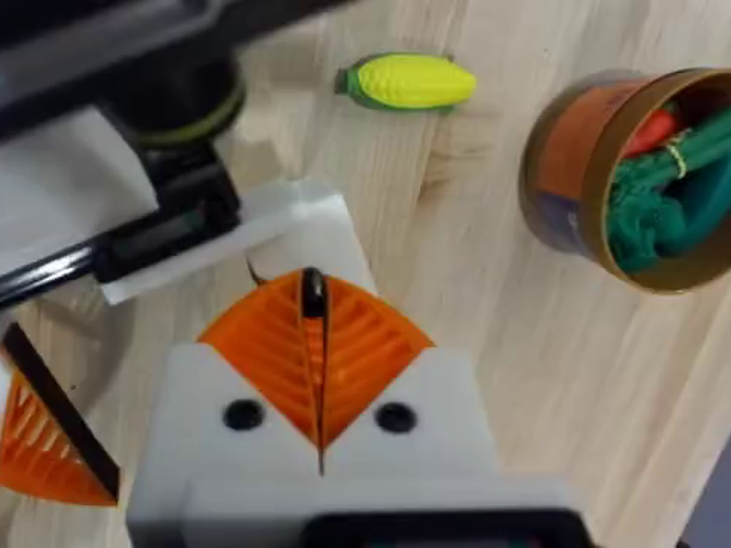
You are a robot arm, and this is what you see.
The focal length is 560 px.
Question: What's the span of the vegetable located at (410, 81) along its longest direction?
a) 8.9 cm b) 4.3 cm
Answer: a) 8.9 cm

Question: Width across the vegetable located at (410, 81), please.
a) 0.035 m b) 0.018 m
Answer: a) 0.035 m

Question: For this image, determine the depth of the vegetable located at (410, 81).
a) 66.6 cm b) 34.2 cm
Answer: b) 34.2 cm

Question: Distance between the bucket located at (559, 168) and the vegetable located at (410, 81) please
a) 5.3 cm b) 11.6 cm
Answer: b) 11.6 cm

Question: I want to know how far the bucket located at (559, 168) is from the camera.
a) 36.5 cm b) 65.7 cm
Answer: a) 36.5 cm

